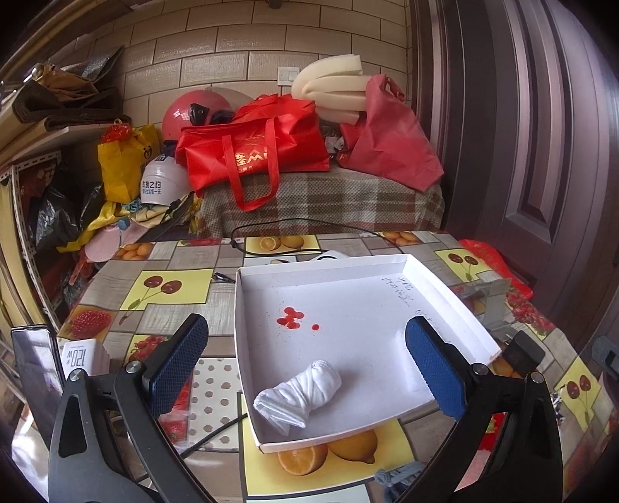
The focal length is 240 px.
Measured point to point, the tray at (371,322) and the rolled white cloth at (300,393) are 16 cm apart.
Seen from the camera, of the tray at (371,322) and the rolled white cloth at (300,393) the further one is the tray.
The distance of point (475,182) from point (260,200) is about 70 cm.
Out of point (235,254) and point (432,236), the one further from the camera is point (432,236).
A straight line from point (235,254) to point (389,201) would be 43 cm long.
Point (475,182) is farther from the camera than point (199,422) by 46 cm.
The camera is separated from point (260,200) by 56 cm.
The camera is separated from point (389,201) by 62 cm.
